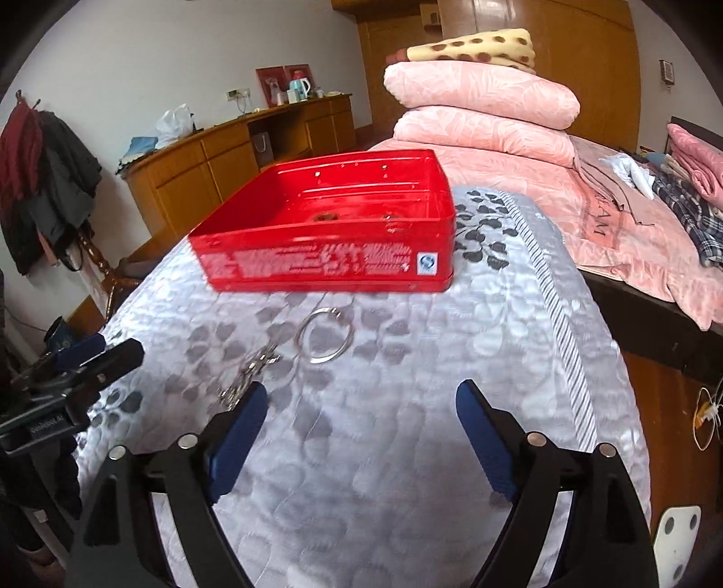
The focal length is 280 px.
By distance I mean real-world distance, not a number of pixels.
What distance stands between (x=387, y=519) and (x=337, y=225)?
0.19 meters

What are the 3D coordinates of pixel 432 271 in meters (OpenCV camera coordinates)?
(0.055, -0.029, 0.212)

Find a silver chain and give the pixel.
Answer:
(249, 376)

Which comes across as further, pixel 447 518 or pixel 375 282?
pixel 375 282

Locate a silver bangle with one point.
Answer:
[324,339]

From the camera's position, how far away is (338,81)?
263.5 centimetres

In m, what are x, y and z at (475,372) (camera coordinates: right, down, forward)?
(0.075, 0.042, 0.168)

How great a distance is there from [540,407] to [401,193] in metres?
0.34

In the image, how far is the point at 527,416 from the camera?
0.14m

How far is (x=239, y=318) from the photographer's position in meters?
0.24

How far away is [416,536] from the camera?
0.10 metres

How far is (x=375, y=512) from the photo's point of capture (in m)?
0.12

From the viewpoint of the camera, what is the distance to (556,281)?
0.706 ft

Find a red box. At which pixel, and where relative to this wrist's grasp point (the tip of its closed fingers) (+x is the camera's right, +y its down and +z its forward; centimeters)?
(326, 267), offset (-3.0, -7.0, 9.6)

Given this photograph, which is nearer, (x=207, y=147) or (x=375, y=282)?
(x=375, y=282)

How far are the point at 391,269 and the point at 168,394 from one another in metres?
0.21

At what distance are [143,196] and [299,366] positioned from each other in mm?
1776

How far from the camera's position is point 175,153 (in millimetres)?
1121

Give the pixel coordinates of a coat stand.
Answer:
(110, 278)

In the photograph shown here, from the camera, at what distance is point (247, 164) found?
1601 mm

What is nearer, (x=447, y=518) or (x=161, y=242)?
(x=447, y=518)
